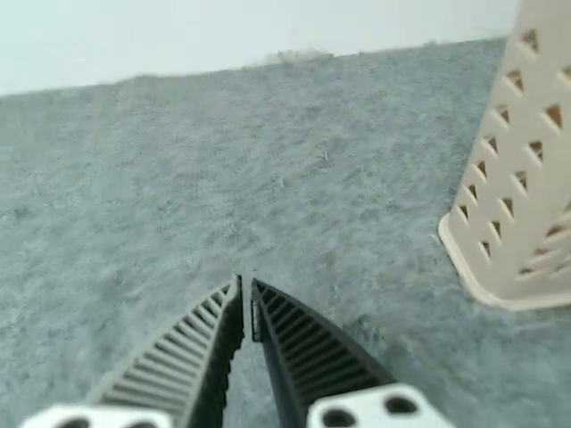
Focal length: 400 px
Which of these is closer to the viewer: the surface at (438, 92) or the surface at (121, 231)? surface at (121, 231)
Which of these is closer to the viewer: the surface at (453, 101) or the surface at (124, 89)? surface at (453, 101)
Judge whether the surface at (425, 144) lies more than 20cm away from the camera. yes
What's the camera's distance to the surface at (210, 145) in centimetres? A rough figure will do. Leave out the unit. 30
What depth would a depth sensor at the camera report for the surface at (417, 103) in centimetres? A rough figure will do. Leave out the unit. 31
